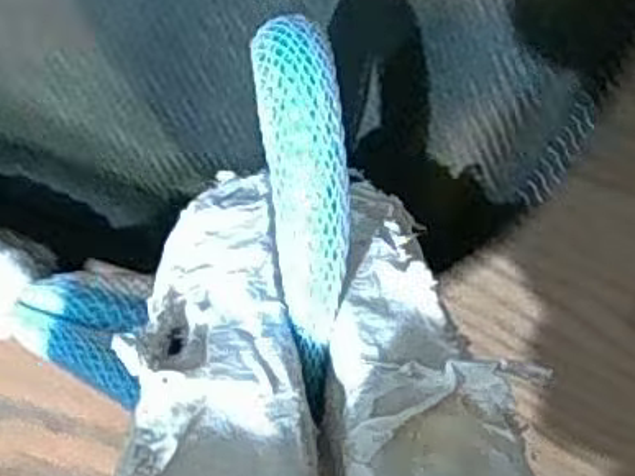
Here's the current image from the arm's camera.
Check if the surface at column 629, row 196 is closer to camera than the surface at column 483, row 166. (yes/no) No
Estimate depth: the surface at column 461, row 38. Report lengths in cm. ~14.2cm
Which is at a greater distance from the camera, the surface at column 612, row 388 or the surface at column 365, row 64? The surface at column 612, row 388
